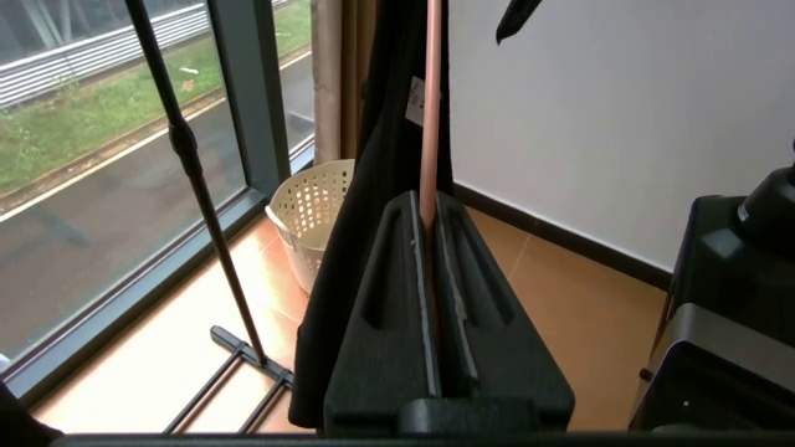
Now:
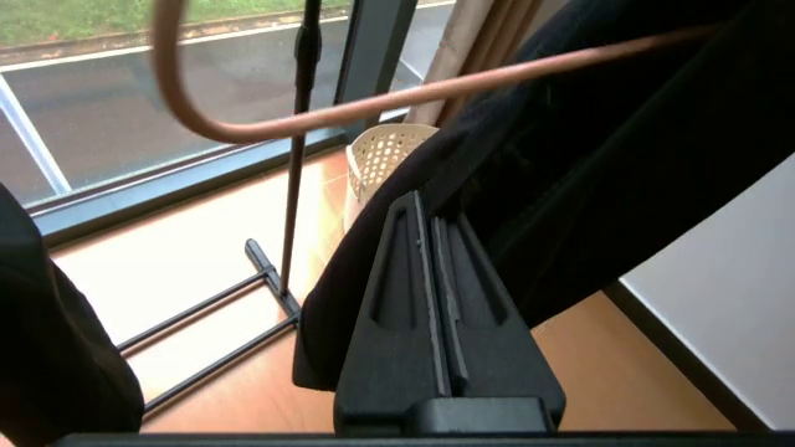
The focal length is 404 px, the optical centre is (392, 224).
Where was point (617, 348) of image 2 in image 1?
[575, 280]
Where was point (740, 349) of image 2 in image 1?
[665, 237]
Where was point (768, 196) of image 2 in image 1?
[623, 108]
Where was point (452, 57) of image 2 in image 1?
[329, 95]
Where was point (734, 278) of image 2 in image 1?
[633, 182]
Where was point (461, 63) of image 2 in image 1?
[338, 97]
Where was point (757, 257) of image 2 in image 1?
[639, 159]
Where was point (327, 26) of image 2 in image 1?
[213, 111]
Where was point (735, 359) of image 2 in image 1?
[665, 247]
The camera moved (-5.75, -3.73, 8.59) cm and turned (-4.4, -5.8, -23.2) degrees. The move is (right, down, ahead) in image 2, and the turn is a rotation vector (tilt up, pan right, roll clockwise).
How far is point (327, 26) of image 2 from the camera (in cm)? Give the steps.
Match in image 1: (213, 111)
Lens distortion: small
With the camera's turn undone = (213, 111) rotated by (4.4, 5.8, 23.2) degrees = (318, 28)
Shift in x = 318 - 327 = -9 px, too small to triangulate
Depth ≈ 122.0 cm
